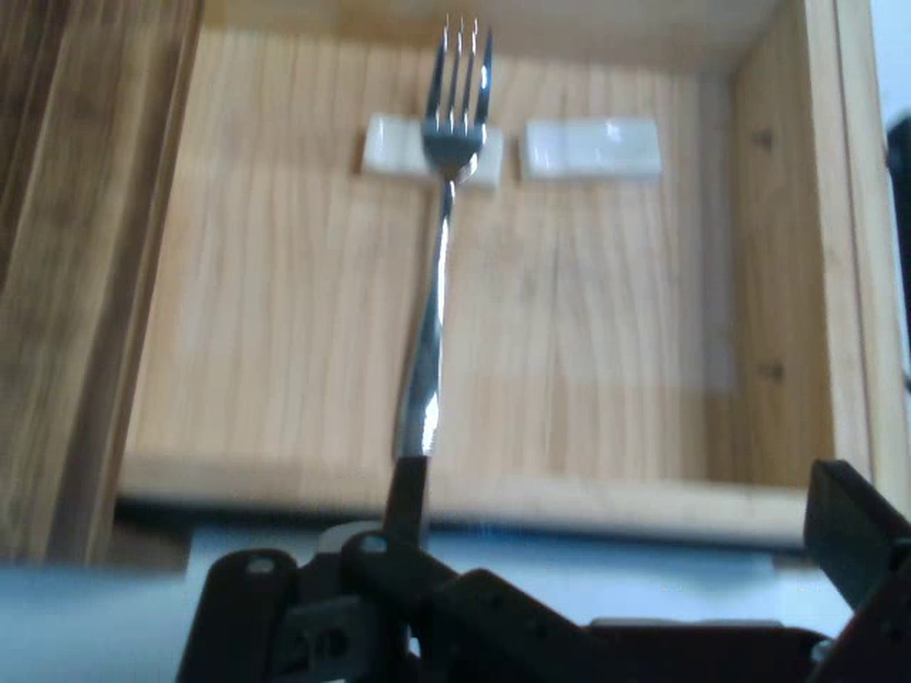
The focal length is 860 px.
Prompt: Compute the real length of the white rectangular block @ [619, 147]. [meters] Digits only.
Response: 0.075

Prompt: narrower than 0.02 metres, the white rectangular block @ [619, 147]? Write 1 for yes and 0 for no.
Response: 0

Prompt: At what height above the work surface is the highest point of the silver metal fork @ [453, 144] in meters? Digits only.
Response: 0.046

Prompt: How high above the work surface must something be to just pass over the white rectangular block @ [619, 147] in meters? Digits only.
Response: 0.041

